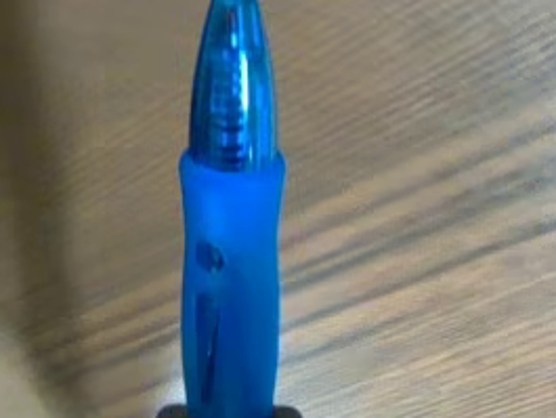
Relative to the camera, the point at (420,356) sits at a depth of 16.8 centimetres.
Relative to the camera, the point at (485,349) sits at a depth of 16.5 centimetres.
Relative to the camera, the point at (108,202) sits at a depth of 16.3 centimetres.
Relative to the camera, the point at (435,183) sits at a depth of 14.8 centimetres.
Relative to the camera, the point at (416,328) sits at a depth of 16.5 centimetres.
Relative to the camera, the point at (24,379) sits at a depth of 18.3 centimetres.
